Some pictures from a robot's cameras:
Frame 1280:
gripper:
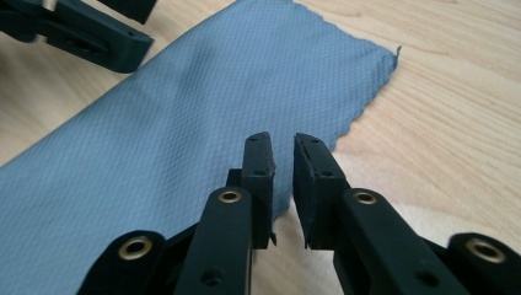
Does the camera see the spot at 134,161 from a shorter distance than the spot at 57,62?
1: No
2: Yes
2
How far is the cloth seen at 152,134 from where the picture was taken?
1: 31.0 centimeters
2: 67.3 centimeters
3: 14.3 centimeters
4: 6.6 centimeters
3
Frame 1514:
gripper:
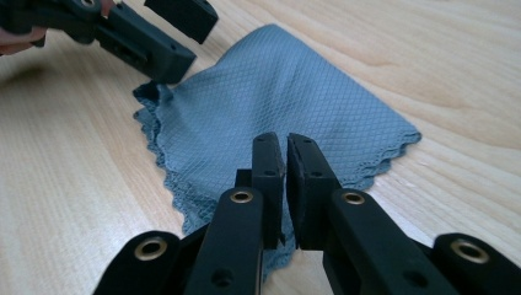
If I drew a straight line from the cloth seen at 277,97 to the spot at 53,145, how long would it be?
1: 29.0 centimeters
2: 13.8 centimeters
2
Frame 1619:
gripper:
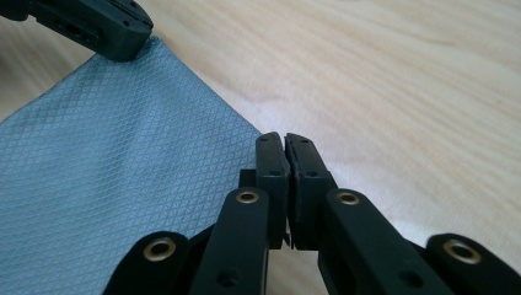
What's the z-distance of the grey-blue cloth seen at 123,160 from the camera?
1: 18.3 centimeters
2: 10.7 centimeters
2
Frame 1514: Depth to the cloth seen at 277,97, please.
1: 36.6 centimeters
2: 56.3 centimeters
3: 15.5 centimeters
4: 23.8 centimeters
3
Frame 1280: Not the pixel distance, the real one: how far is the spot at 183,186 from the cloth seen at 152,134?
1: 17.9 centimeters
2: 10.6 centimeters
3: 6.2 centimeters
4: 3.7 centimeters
4
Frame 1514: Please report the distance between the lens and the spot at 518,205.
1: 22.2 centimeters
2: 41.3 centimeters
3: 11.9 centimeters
3
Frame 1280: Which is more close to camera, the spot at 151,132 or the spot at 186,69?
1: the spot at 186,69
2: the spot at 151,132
2
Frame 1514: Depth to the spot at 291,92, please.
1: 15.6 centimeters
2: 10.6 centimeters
1
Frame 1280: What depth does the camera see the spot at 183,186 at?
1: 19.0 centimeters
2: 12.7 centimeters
2
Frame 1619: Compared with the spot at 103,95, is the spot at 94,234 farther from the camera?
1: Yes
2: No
2
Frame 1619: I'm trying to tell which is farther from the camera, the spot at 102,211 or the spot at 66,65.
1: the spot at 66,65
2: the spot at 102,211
1
